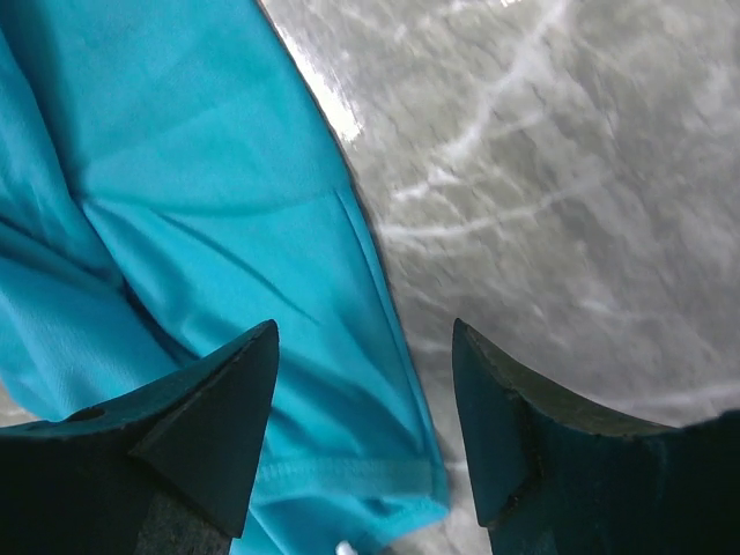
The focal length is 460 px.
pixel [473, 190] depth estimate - 5.5 in
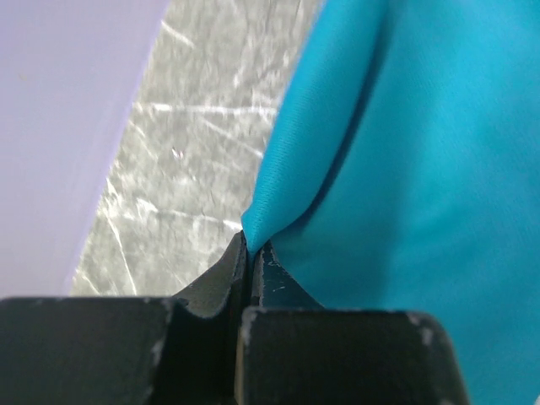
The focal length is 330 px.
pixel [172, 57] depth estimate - 13.2 in
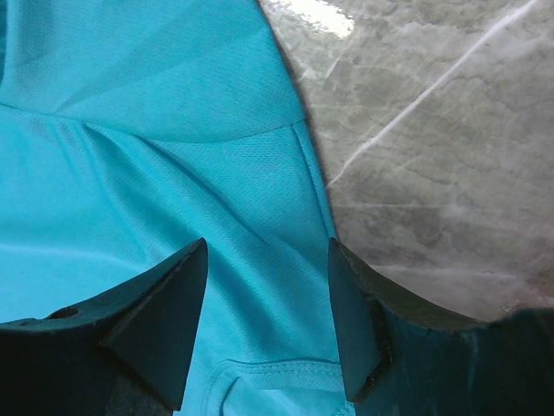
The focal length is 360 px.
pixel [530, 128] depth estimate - 4.7 in
